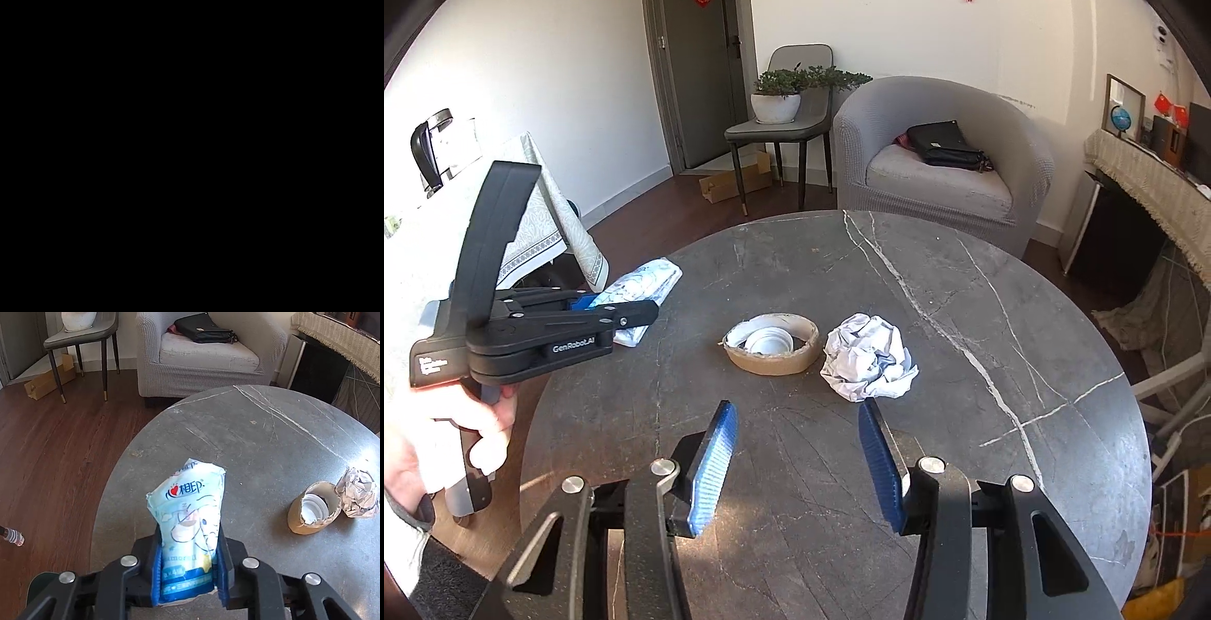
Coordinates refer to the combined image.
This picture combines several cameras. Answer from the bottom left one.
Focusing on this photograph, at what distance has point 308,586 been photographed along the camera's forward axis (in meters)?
0.058

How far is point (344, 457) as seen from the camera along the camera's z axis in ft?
0.718

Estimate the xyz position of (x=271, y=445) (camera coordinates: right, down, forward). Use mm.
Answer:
(87, -23, 213)

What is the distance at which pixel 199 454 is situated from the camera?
192 millimetres

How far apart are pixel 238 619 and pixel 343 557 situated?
10.7cm

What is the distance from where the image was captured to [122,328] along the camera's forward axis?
117.8cm

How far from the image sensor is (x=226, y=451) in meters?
0.199

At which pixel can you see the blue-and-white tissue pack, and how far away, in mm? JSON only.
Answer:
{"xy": [189, 516], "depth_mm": 98}

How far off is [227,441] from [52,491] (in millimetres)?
790

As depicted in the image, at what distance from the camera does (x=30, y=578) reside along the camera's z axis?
475 millimetres

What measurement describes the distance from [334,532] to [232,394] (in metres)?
0.216

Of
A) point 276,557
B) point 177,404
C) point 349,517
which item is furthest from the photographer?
point 177,404

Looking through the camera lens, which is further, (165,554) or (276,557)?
(276,557)

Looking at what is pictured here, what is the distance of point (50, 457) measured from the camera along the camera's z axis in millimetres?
823

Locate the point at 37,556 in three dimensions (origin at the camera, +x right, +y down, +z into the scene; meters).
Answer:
(-0.529, 0.310, 0.535)

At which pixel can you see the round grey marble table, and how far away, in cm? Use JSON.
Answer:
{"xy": [276, 455], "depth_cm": 20.3}

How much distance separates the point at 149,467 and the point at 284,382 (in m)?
1.575

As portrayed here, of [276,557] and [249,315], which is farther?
[249,315]

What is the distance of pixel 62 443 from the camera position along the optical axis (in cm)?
89.1
